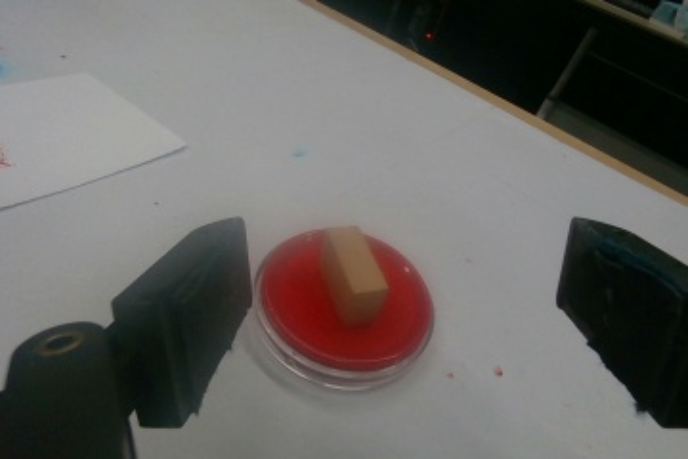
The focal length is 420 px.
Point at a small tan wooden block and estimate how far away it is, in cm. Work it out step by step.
Position in the image: (350, 272)
Endpoints: (335, 228), (370, 321)
Size in the image = √((370 − 335)² + (321 − 228)²) = 99 px
Physical size ≈ 4.1 cm
Depth = focal length × physical size / size in the image = 420 × 4.1 / 99 = 17.4 cm
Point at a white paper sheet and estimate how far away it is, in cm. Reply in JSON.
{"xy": [58, 132], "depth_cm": 22.6}
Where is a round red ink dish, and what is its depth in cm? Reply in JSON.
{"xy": [346, 358], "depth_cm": 15.6}
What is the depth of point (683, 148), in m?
1.44
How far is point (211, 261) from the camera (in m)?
0.08
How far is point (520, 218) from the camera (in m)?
0.30
